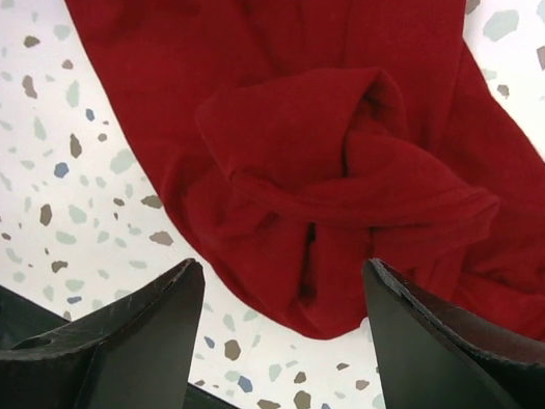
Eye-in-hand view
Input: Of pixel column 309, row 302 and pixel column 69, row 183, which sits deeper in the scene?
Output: pixel column 69, row 183
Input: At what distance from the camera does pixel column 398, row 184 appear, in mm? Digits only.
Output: 215
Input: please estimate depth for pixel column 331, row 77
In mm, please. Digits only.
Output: 234
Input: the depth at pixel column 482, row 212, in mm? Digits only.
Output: 211
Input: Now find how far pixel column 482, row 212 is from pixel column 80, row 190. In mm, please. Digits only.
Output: 308
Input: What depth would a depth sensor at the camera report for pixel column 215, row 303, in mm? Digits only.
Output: 334
